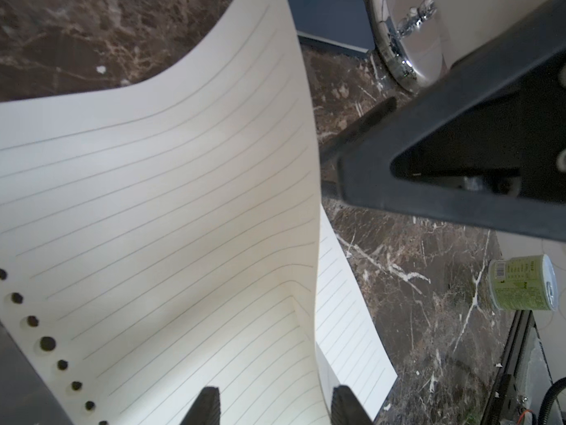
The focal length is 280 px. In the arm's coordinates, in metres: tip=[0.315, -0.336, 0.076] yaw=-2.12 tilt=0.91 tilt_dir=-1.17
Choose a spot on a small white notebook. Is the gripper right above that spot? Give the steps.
Small white notebook: pixel (123, 210)
Where the gripper would land: (203, 371)
Gap right in the picture: about -0.045 m
Gap up in the picture: about 0.072 m
Picture right, in the arm's axes = (cos(yaw), sin(yaw)) = (cos(-2.12), sin(-2.12)) = (-0.522, -0.853)
Picture up, in the arm's axes = (-sin(yaw), cos(yaw)) = (0.853, -0.522)
Move = gap right * picture right + gap up * picture up = -0.045 * (-0.522, -0.853) + 0.072 * (0.853, -0.522) = (0.085, 0.001) m
Goal = tip + move = (0.315, -0.336) + (0.085, 0.001) = (0.400, -0.335) m
Length of the move = sqrt(0.085^2 + 0.001^2) = 0.085 m
Lined up (within 0.02 m)? 0.085 >= 0.02, so no
